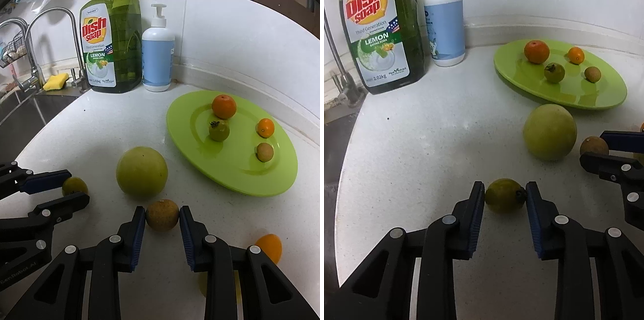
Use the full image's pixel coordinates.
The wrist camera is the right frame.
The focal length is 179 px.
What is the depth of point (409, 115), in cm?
19.5
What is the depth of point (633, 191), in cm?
8.0
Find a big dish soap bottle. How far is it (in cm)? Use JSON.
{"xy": [381, 22], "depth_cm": 14.4}
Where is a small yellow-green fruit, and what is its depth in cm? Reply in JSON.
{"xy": [502, 195], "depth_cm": 10.5}
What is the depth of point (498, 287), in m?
0.094
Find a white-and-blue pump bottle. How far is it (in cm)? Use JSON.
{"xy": [444, 28], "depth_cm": 21.5}
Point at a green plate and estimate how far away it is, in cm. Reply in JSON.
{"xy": [608, 97], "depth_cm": 21.3}
